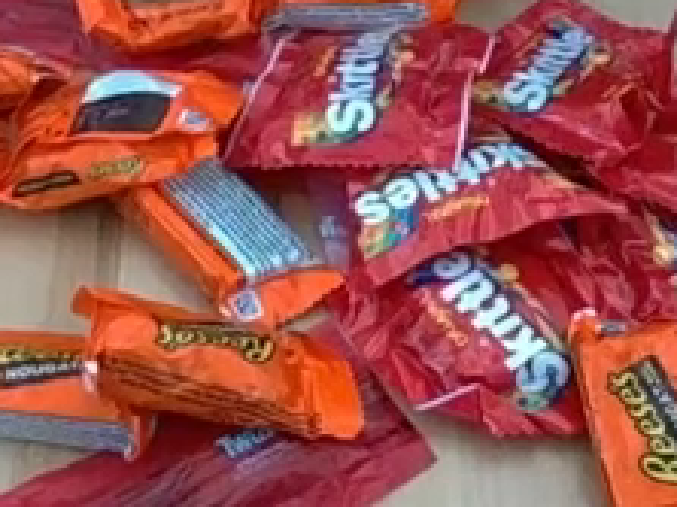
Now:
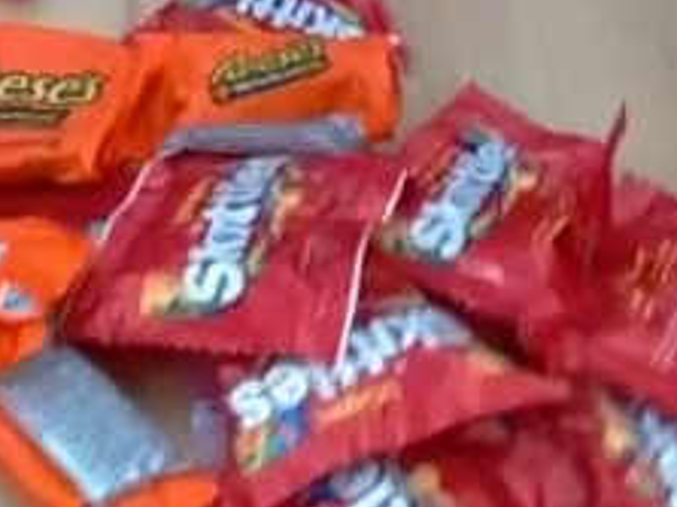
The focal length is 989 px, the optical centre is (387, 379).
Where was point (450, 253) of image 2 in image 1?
[535, 107]
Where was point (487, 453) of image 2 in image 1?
[557, 258]
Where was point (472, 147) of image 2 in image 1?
[557, 33]
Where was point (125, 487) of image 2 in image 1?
[270, 270]
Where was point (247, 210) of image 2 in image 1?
[371, 65]
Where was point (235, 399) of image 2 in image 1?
[359, 205]
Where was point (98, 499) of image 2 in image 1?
[250, 276]
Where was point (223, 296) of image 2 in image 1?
[359, 125]
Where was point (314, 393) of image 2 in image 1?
[423, 198]
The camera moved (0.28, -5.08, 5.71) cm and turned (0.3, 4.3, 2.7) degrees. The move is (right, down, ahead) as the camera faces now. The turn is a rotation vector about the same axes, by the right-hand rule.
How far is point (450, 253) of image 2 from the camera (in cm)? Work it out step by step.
Match in image 1: (535, 107)
Lens distortion: small
Without the rotation = (535, 107) rotated by (-0.3, -4.3, -2.7) degrees = (447, 110)
Parallax in y = 110 − 253 = -143 px
Pixels from centre = 110 − 379 = -269 px
Depth = (focal length × move down − pixels from centre × move ahead) / parallax = (989 × (-5.08) − (-269) × 5.71) / (-143) = (-5024.12 − (-1535.99)) / (-143) = -3488.13 / (-143) = 24.4 cm
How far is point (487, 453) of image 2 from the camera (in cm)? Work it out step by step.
Match in image 1: (557, 258)
Lens distortion: small
Without the rotation = (557, 258) rotated by (-0.3, -4.3, -2.7) degrees = (476, 258)
Parallax in y = 258 − 453 = -195 px
Pixels from centre = 258 − 379 = -121 px
Depth = (focal length × move down − pixels from centre × move ahead) / parallax = (989 × (-5.08) − (-121) × 5.71) / (-195) = (-5024.12 − (-690.91)) / (-195) = -4333.21 / (-195) = 22.2 cm
